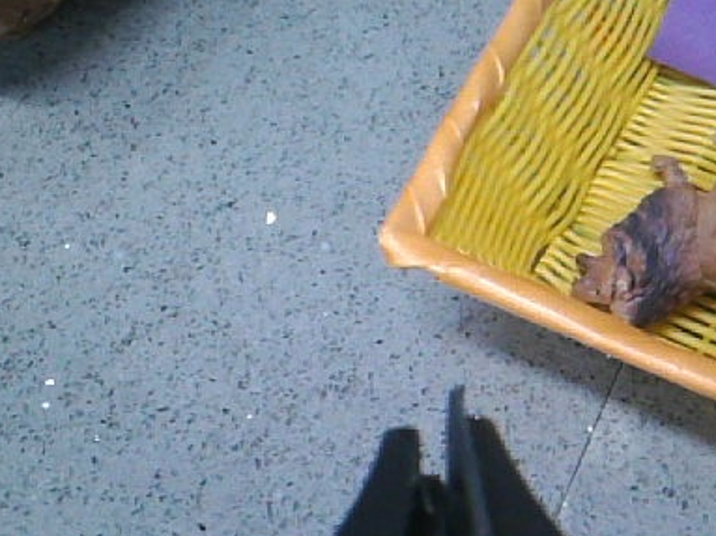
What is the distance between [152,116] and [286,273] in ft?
0.34

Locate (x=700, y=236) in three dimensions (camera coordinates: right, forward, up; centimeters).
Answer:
(11.1, 29.2, 1.0)

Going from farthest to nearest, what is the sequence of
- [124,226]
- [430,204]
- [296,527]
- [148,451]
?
[124,226], [148,451], [296,527], [430,204]

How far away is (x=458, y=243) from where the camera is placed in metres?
0.29

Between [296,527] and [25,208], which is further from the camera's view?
[25,208]

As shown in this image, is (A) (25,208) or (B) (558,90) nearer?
(B) (558,90)

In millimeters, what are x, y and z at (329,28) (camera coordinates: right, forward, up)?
(-13, 417, 108)

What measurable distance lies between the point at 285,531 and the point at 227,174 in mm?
149

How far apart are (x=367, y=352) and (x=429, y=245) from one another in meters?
0.08

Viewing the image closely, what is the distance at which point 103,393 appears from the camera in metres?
0.34

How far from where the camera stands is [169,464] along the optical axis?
32.0 centimetres

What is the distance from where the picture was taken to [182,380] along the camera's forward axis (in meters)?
0.34

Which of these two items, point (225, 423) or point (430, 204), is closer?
point (430, 204)

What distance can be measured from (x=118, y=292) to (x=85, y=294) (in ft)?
0.04

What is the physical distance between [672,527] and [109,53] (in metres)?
0.31

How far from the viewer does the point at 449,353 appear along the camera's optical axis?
0.33 m

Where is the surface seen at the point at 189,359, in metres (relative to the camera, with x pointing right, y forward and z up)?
(-0.060, 0.339, -0.033)

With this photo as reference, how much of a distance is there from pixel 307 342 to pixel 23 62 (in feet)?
0.66

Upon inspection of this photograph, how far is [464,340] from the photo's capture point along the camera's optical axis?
0.33 meters

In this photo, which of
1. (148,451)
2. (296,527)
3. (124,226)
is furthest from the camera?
(124,226)

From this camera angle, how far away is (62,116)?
1.337 ft

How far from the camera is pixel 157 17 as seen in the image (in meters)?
0.43

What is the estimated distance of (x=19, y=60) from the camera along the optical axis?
42.8 cm
